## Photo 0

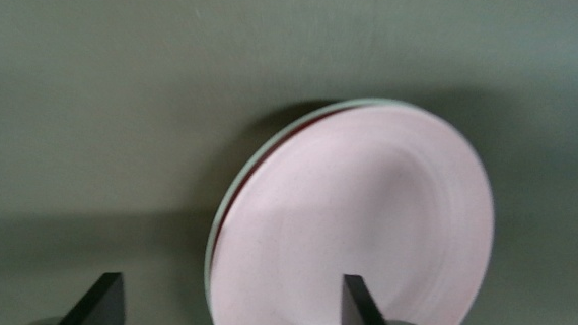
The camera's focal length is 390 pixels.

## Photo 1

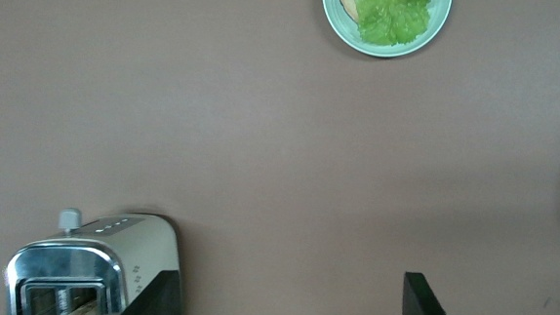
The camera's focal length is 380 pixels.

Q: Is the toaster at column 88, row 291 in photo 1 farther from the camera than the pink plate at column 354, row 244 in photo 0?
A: yes
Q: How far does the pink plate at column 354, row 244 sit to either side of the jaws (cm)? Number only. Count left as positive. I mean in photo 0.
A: -7.4
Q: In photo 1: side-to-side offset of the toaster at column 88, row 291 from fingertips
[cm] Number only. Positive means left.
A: 27.7
